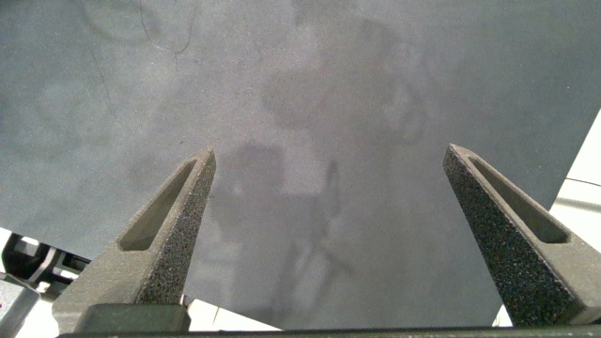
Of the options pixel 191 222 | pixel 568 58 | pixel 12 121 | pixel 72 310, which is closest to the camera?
pixel 72 310

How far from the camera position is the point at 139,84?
0.917 ft

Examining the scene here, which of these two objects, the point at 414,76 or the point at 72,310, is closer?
the point at 72,310

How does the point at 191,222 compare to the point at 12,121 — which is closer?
the point at 191,222

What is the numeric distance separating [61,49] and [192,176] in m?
0.26

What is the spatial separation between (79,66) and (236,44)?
14.0cm

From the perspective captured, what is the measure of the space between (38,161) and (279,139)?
0.22 meters

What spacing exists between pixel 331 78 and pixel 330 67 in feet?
0.04

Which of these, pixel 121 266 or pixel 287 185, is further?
pixel 287 185

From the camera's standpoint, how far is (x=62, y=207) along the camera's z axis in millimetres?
280

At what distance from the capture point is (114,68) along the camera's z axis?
0.903ft

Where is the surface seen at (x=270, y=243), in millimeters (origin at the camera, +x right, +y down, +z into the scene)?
(-35, 76, 314)

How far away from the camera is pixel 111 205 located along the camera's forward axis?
11.29 inches

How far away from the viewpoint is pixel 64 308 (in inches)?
2.48

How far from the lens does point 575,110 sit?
350 mm

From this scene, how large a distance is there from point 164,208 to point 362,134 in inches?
9.82

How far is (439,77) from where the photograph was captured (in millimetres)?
322

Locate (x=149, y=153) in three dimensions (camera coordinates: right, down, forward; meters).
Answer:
(-0.146, -0.015, 0.287)

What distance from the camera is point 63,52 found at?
26.8 cm

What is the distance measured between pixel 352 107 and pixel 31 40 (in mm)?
294

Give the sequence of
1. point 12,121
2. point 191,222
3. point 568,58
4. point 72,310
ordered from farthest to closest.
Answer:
point 568,58 > point 12,121 > point 191,222 > point 72,310

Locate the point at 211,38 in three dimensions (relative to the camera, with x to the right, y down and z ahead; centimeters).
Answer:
(-8.7, -12.3, 28.5)

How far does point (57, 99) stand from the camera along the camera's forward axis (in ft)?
0.89
